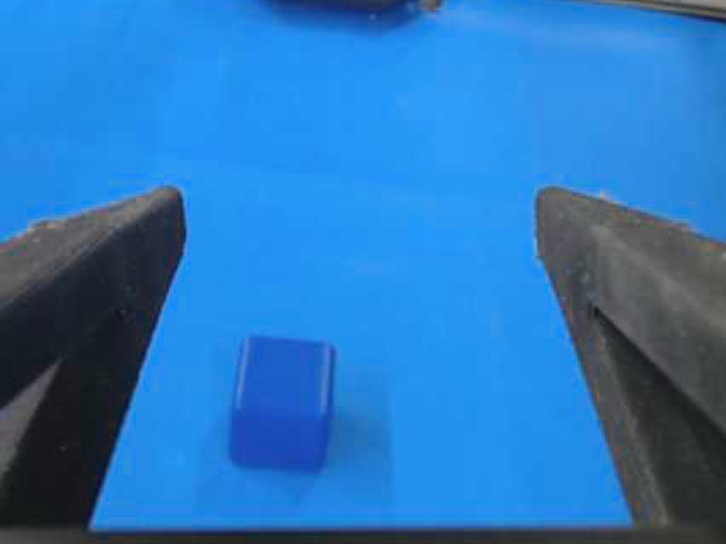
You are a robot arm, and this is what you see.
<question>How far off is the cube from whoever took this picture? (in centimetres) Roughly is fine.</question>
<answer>44 centimetres</answer>
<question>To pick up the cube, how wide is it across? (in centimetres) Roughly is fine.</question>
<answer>4 centimetres</answer>
